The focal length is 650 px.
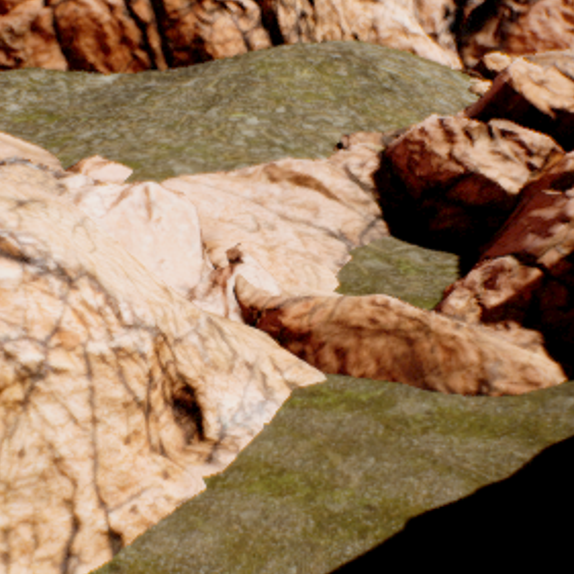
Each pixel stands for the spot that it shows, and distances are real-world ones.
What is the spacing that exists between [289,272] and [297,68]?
2688 cm

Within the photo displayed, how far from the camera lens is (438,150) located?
25.1m

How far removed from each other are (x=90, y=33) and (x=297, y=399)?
131 feet

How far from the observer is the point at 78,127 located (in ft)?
116

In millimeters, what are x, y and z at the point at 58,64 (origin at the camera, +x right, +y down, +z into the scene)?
(-16524, -16123, 46327)

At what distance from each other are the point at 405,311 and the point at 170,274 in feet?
21.2

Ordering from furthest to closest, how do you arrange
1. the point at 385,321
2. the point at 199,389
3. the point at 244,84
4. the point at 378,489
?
the point at 244,84 → the point at 385,321 → the point at 199,389 → the point at 378,489

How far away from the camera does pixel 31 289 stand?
10606 mm

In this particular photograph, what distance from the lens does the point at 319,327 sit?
16374 mm

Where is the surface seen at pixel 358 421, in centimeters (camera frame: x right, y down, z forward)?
(148, 278, 1370)

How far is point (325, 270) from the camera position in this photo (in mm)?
21569

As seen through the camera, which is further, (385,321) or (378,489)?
(385,321)

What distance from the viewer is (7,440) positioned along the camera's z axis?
387 inches

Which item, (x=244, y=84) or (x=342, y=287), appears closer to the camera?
(x=342, y=287)

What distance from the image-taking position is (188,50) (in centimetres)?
4718

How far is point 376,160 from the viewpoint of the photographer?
27405 millimetres

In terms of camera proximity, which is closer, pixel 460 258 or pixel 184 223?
pixel 184 223

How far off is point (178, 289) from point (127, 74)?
112 ft

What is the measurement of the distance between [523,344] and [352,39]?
45.8 m

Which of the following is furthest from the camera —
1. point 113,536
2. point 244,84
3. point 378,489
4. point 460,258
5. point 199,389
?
point 244,84

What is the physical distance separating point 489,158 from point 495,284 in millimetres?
7880

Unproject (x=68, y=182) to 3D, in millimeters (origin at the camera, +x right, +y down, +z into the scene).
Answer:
(-6013, -2883, 17711)

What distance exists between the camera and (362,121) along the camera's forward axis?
36.6 m
